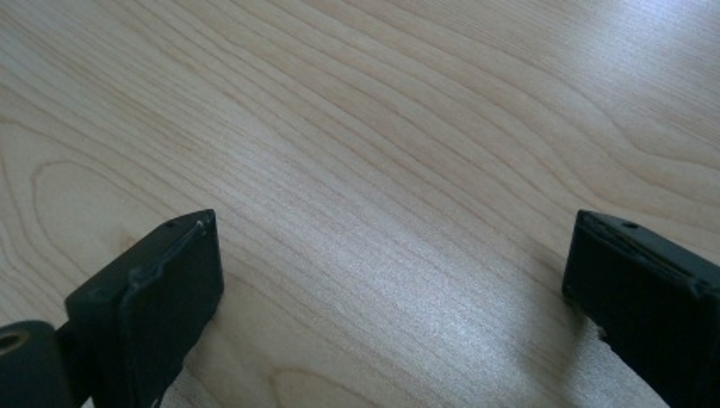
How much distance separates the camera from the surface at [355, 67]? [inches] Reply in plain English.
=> 5.3 inches.
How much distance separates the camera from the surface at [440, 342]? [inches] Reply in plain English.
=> 3.6 inches.
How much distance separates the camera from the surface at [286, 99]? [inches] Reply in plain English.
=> 5.1 inches.
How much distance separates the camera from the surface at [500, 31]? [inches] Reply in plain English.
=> 5.7 inches.
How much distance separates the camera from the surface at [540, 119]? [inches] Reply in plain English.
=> 4.9 inches.
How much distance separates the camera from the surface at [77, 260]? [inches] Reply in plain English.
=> 4.0 inches.
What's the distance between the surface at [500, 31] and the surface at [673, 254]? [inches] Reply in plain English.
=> Close to 4.4 inches.
